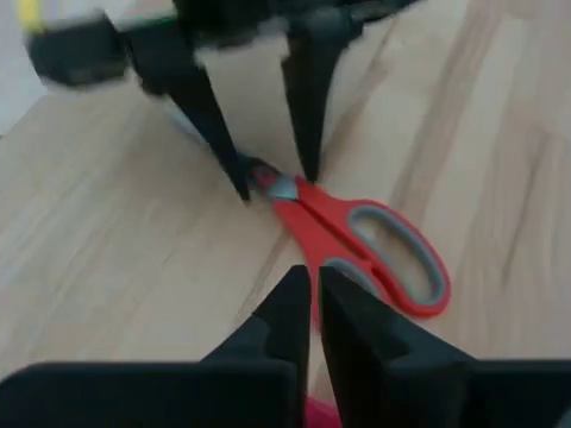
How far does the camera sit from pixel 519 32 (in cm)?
28.9

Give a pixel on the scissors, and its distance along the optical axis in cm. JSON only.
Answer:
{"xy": [361, 243], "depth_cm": 20.2}

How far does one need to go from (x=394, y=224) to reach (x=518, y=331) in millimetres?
80

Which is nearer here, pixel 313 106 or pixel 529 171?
pixel 313 106

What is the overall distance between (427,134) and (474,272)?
9.1cm

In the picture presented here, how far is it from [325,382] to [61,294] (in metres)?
0.141

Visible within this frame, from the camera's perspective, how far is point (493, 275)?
205 millimetres

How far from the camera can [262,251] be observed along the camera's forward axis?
20.8cm

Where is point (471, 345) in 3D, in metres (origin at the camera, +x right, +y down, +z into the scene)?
(0.091, 0.064, 0.188)

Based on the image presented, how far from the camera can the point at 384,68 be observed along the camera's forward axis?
0.271 m

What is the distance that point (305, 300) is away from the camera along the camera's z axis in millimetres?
83

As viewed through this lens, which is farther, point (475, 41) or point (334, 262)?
point (475, 41)

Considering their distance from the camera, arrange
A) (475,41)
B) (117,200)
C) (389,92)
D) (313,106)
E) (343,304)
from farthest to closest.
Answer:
(475,41) > (389,92) > (117,200) > (313,106) > (343,304)

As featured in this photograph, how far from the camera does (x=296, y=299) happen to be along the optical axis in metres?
0.083

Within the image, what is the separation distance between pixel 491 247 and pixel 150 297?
185 mm

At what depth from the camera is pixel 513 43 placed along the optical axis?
284 mm

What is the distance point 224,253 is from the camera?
0.680ft

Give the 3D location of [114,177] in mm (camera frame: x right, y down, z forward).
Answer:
(-102, -22, 227)
